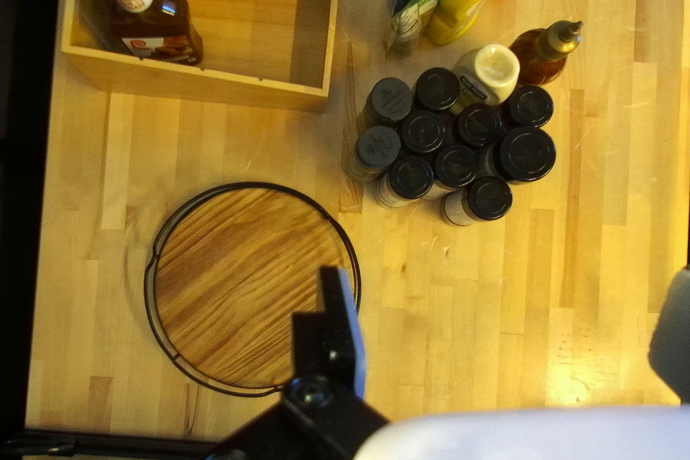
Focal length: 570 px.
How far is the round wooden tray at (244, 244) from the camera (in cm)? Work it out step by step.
True size ≈ 24.5 cm
Opposite edges: (172, 359), (317, 203)
Size in pixels = √((317 - 172)² + (359 - 203)²) = 213 px
Depth = focal length × true size / size in pixels = 570 × 24.5 / 213 = 65.6 cm
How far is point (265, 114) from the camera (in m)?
0.678
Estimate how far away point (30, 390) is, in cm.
67.4
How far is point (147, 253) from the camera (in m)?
0.676
